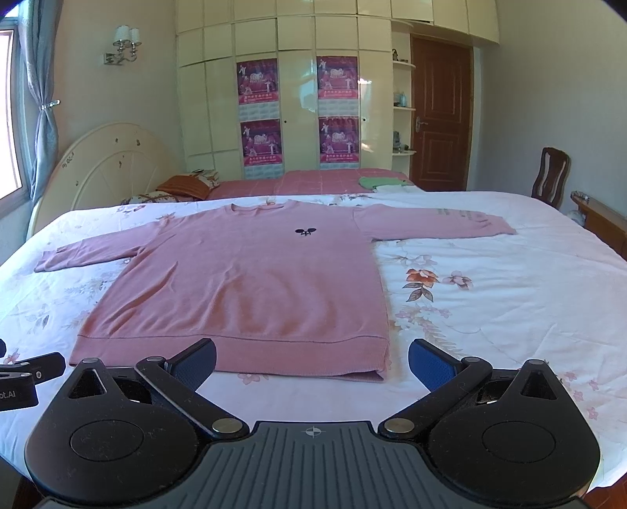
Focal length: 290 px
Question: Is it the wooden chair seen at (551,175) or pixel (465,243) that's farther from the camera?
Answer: The wooden chair seen at (551,175).

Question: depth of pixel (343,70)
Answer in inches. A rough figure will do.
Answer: Around 86 inches.

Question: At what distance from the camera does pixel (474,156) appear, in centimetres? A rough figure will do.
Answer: Around 299 centimetres.

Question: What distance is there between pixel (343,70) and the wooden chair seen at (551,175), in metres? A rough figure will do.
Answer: Around 2.02 metres.

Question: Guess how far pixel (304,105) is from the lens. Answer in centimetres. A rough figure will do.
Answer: Around 234 centimetres.

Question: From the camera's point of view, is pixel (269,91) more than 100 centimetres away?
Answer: Yes.

